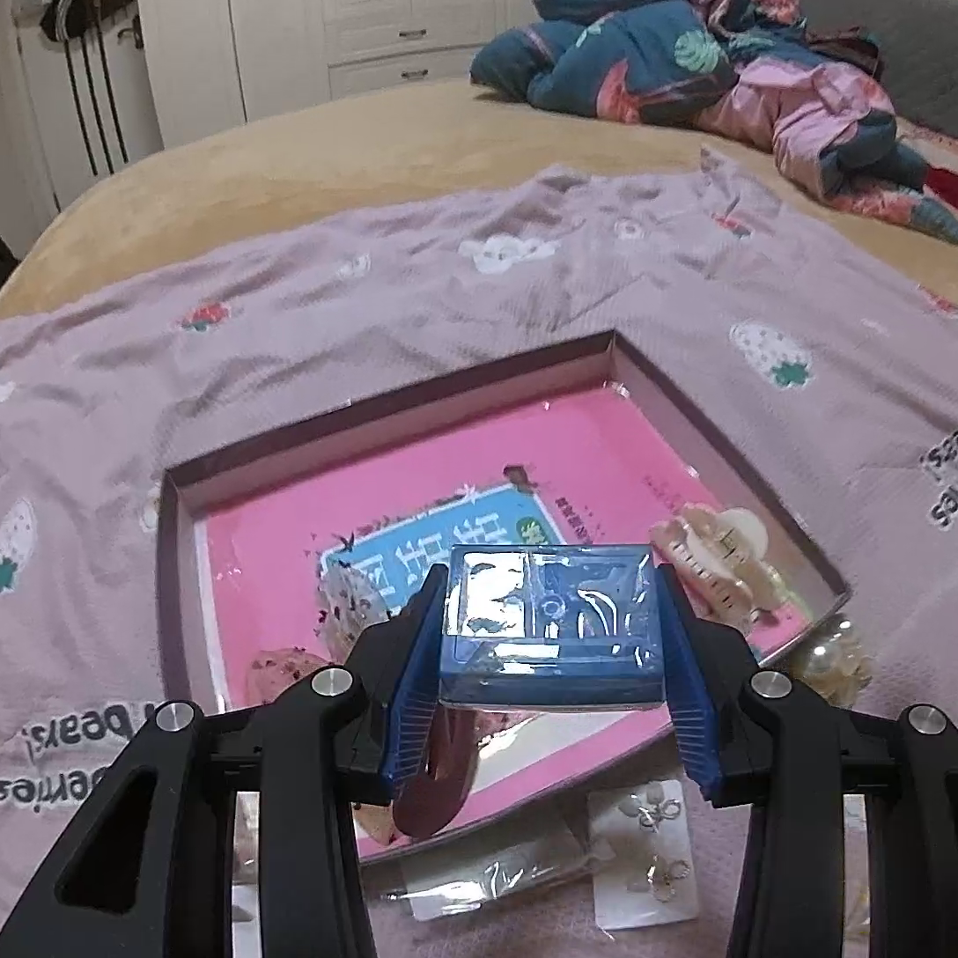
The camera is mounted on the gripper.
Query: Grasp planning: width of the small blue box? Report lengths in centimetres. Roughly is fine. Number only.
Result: 4
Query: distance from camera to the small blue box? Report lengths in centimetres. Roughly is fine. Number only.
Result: 9
